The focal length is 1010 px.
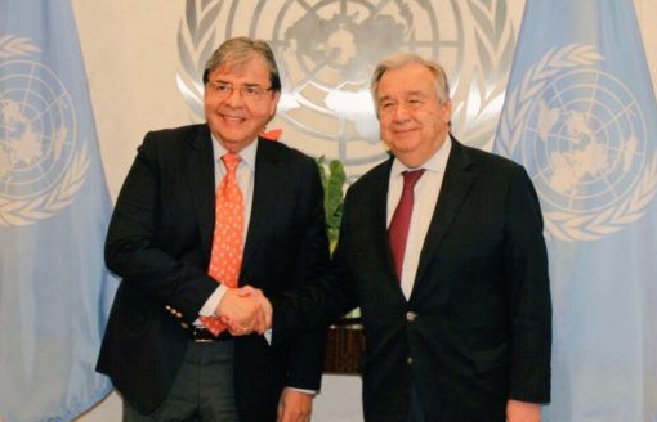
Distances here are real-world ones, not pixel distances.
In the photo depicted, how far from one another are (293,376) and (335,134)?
3.58 ft

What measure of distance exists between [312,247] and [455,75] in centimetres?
107

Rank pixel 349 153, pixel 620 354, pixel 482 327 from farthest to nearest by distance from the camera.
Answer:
pixel 349 153
pixel 620 354
pixel 482 327

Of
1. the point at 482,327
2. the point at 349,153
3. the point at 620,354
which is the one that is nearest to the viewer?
the point at 482,327

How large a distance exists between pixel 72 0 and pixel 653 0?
6.60 feet

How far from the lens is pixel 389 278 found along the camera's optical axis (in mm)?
2456

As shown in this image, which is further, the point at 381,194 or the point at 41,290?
the point at 41,290

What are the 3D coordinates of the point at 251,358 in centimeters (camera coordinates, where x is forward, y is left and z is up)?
(256, 19, -37)

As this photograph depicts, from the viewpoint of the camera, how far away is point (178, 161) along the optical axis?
2606mm

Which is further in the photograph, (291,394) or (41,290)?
(41,290)

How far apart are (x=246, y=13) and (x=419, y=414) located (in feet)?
5.54

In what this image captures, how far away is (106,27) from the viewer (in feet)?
11.8

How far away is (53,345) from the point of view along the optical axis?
124 inches

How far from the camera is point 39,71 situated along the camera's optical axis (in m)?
3.16

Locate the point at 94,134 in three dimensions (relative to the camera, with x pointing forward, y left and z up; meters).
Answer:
(3.19, 0.74, 0.24)

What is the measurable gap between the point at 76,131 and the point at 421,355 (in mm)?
1386

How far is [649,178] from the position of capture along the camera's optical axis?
2913mm

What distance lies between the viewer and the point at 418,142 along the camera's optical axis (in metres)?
2.44

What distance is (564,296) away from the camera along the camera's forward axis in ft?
9.67

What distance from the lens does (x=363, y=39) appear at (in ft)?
11.4

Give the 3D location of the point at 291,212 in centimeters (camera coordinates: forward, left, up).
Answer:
(260, 9, 0)

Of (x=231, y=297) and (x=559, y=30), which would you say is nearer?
(x=231, y=297)

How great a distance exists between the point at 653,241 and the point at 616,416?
1.71ft
